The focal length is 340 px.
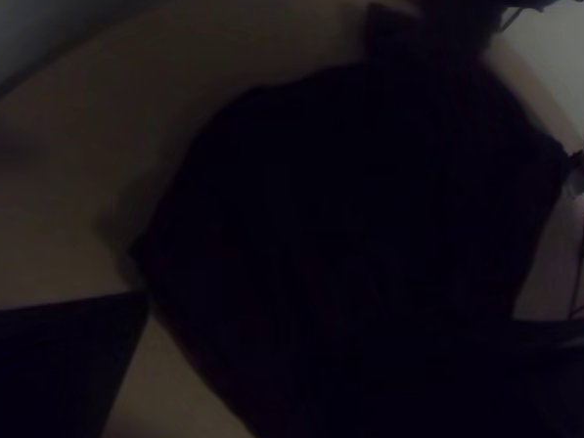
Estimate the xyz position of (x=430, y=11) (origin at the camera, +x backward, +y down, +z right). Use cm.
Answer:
(-51.1, -38.4, 27.6)

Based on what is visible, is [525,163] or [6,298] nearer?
[6,298]

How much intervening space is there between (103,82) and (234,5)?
0.206 meters

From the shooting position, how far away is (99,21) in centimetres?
40.2

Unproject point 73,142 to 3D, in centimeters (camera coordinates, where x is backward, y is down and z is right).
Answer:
(-26.1, -7.2, -20.0)

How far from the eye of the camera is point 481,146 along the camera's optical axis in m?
0.392

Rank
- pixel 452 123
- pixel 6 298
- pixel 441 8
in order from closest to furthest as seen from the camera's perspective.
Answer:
pixel 6 298 < pixel 452 123 < pixel 441 8

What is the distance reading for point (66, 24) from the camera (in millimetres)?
356

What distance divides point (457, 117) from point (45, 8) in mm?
583

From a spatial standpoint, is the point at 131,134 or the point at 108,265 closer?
the point at 108,265

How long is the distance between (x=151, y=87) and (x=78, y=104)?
0.077 metres

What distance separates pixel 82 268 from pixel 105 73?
0.205 metres

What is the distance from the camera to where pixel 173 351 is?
0.781 ft

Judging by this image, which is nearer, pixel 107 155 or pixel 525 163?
pixel 107 155

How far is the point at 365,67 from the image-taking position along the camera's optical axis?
1.193 feet

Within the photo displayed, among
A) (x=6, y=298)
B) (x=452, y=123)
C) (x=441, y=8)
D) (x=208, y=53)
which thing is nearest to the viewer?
(x=6, y=298)

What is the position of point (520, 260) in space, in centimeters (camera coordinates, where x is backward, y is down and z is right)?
(-34.7, 5.1, 28.6)

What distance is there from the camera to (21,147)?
0.241m

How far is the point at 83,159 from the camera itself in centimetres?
25.9

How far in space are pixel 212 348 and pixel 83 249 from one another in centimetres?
13.3

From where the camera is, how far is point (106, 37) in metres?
0.305

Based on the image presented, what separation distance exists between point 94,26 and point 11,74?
15.4 cm

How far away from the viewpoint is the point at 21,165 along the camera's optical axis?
0.775ft
